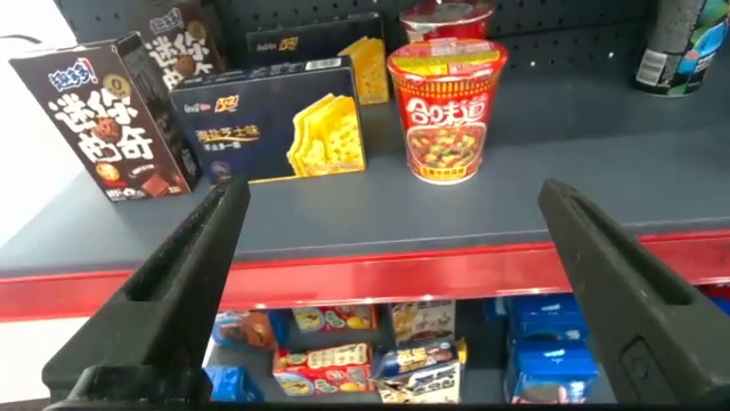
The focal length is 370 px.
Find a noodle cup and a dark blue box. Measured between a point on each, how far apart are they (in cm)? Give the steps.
Noodle cup: at (445, 70), depth ≈ 27.0 cm
Dark blue box: at (269, 118), depth ≈ 32.3 cm
Offset across the image ≈ 14.2 cm
Depth offset = 32.3 - 27.0 = 5.3 cm
Distance = √(offset across the image² + depth offset²) = √(14.2² + 5.3²) = 15.2 cm
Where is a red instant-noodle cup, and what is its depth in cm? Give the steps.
Pixel: (437, 18)
Edge pixels: (402, 22), (489, 17)
Size in pixels = √((489 - 402)² + (22 - 17)²) = 87 px
True size ≈ 8.8 cm
Distance = focal length × true size / size in pixels = 370 × 8.8 / 87 = 37.4 cm
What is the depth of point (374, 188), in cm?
34.0
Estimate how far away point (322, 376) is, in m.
0.581
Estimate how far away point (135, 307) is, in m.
0.075
